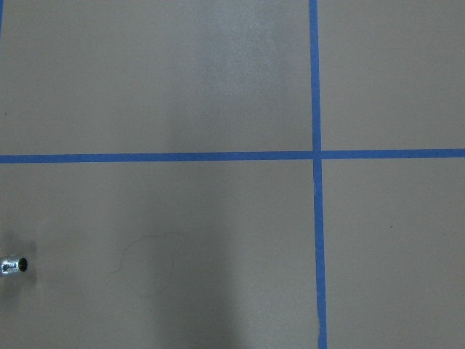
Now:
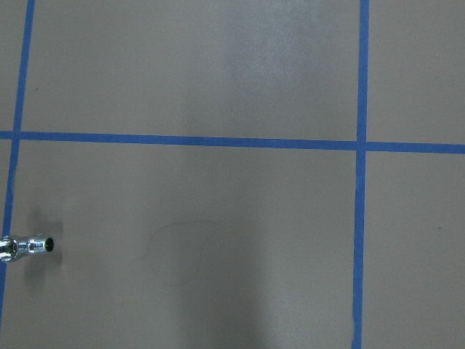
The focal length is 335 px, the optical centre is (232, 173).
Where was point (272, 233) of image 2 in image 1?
[239, 241]
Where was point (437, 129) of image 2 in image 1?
[384, 136]
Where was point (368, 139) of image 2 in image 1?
[323, 149]
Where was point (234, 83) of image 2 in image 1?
[197, 101]
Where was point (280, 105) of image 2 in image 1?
[241, 119]
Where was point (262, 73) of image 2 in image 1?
[223, 90]
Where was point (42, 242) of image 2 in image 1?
[15, 263]
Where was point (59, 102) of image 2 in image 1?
[28, 125]
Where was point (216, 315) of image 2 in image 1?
[190, 323]
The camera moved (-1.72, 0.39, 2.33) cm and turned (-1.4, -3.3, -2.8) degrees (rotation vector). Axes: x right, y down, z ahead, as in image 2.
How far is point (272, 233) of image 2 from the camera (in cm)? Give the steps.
Match in image 1: (239, 241)
Lens distortion: small
Corrected for the turn = (239, 241) rotated by (1.4, 3.3, 2.8) degrees = (255, 233)
Shift in x = 255 - 272 = -17 px
Pixels from centre = 255 - 232 = 23 px
Depth = (focal length × move right - pixels from centre × move ahead) / shift = (335 × (-1.72) - 23 × 2.33) / (-17) = (-576.2 - 53.59) / (-17) = -629.79 / (-17) = 37.0 cm
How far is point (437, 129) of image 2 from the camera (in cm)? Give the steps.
Match in image 1: (384, 136)
Lens distortion: small
Corrected for the turn = (384, 136) rotated by (1.4, 3.3, 2.8) degrees = (410, 135)
Shift in x = 410 - 437 = -27 px
Pixels from centre = 410 - 232 = 178 px
Depth = (focal length × move right - pixels from centre × move ahead) / shift = (335 × (-1.72) - 178 × 2.33) / (-27) = (-576.2 - 414.74) / (-27) = -990.94 / (-27) = 36.7 cm
